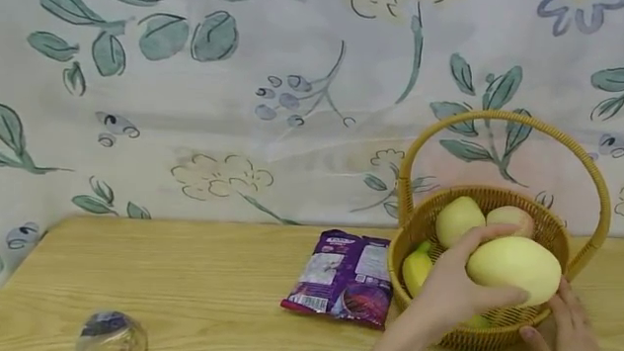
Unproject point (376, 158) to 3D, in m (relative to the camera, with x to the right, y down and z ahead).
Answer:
(0.085, -0.027, 0.638)

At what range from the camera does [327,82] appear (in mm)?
566

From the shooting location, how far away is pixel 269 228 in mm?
730

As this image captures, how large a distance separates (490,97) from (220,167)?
14.37 inches

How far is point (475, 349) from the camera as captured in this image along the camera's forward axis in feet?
1.695

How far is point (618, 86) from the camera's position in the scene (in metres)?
0.494

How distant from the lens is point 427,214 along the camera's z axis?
64.0 centimetres

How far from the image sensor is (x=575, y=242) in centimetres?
54.4

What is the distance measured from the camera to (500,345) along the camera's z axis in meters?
0.508

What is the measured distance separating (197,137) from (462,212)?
358 millimetres

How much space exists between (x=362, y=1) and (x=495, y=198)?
0.342 metres

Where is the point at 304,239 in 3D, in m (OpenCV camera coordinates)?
(-0.010, 0.103, 0.703)

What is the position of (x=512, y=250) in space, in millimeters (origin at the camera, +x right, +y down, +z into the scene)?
(176, 73, 390)

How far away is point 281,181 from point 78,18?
28.1 cm

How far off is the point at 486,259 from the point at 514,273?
30 mm

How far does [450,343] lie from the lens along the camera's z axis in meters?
0.522

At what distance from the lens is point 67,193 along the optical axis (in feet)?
2.455
